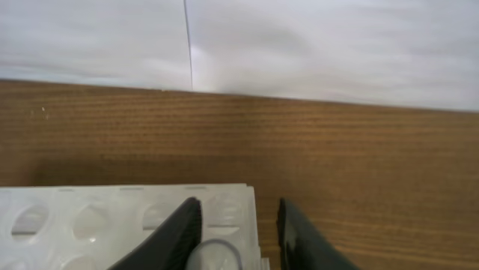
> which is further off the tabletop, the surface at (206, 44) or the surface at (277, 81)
the surface at (206, 44)
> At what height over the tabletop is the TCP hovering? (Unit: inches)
4.4 inches
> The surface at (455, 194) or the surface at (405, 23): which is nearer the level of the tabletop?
the surface at (455, 194)
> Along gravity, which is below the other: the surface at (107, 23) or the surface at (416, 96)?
the surface at (416, 96)
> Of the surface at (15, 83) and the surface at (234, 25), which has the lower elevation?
the surface at (15, 83)
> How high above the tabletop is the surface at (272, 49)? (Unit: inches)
2.6 inches
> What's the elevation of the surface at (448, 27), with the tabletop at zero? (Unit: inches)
4.0 inches
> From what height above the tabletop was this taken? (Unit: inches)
8.3 inches
